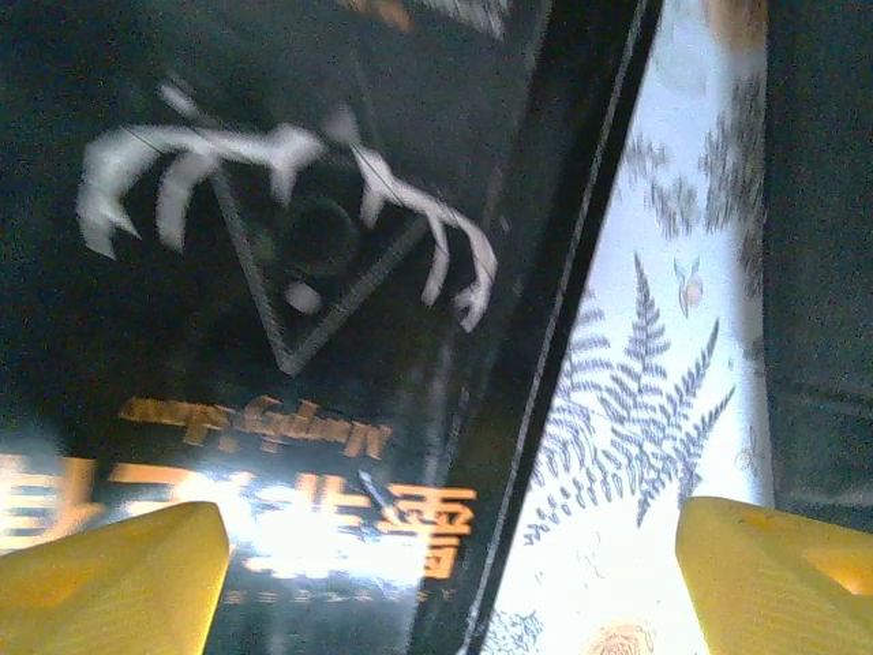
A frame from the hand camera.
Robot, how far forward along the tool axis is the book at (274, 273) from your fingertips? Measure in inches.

1.6 inches

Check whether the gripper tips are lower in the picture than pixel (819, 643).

no

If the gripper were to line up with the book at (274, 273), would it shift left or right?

left

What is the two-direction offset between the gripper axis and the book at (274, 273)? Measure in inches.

left 1.5 inches; up 1.2 inches

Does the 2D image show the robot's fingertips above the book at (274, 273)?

no

